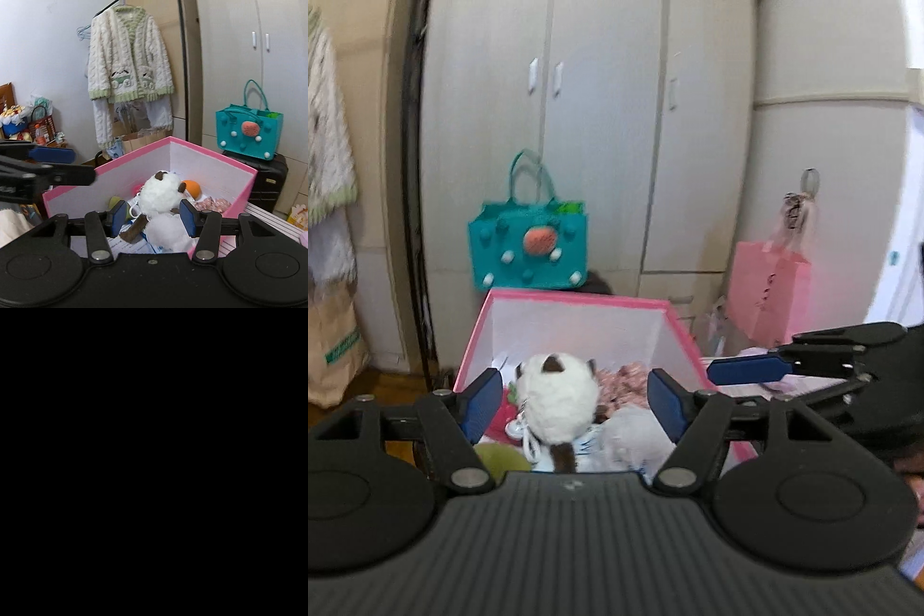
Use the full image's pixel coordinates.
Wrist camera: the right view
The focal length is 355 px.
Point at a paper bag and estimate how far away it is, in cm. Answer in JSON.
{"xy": [321, 346], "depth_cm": 87.3}
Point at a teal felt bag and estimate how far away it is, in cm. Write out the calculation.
Location: (529, 252)
Opposite edges: (473, 220), (587, 219)
Size in pixels = √((587 - 473)² + (220 - 219)²) = 114 px
True size ≈ 27.9 cm
Distance from the camera = focal length × true size / size in pixels = 355 × 27.9 / 114 = 86.9 cm
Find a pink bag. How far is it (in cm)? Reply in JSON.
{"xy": [769, 294], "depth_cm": 87.5}
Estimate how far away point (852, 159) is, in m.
0.603
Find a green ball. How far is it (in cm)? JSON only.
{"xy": [500, 462], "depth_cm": 26.4}
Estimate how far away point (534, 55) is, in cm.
82.7
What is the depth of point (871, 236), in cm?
56.7
